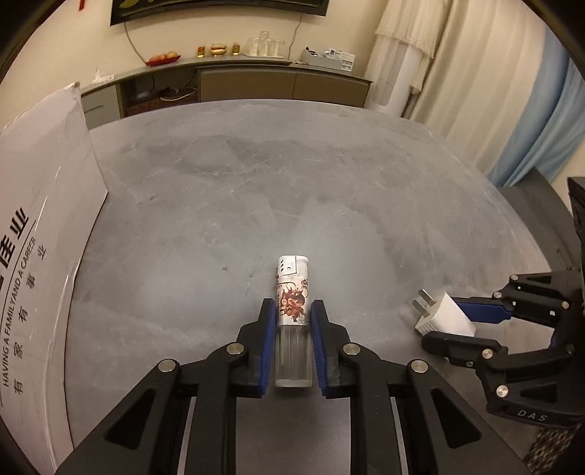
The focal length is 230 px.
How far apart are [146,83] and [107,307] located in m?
1.680

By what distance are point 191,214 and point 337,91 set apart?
1.546 m

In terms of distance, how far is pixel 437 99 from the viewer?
1.190 m

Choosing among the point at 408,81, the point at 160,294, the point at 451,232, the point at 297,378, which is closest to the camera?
the point at 297,378

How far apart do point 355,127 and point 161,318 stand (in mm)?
389

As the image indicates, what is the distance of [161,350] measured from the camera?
0.341 feet

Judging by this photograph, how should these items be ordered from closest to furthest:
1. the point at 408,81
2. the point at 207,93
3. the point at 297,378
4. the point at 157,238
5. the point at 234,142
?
the point at 297,378 < the point at 157,238 < the point at 234,142 < the point at 207,93 < the point at 408,81

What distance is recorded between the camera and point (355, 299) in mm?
146

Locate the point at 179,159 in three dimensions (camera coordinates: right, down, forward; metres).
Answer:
(-0.124, -0.097, 0.211)

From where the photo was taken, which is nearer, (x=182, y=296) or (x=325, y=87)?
(x=182, y=296)

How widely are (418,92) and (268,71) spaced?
1.176 m

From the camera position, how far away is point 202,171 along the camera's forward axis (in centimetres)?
20.2

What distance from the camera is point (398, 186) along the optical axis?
0.244 metres

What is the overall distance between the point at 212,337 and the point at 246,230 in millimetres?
83

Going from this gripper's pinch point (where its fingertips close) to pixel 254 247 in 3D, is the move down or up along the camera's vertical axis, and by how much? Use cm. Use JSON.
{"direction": "up", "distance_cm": 3.5}

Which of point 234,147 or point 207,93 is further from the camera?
point 207,93

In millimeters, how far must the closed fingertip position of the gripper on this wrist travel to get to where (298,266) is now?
24

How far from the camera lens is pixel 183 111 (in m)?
0.299

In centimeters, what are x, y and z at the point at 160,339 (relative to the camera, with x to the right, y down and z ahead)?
(-7.7, 5.4, 10.7)

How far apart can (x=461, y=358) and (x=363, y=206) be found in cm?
15.8

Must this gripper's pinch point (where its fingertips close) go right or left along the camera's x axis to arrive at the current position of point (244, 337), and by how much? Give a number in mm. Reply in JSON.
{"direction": "left", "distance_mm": 20}

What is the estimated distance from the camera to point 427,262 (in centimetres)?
17.9

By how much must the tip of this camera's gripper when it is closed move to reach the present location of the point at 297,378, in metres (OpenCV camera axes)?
(0.003, 0.033, -0.028)

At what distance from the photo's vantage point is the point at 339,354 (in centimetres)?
7.6

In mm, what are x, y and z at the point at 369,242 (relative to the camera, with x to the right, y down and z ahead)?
(64, -5, 180)

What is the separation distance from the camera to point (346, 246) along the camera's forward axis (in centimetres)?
17.3

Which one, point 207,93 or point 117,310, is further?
point 207,93
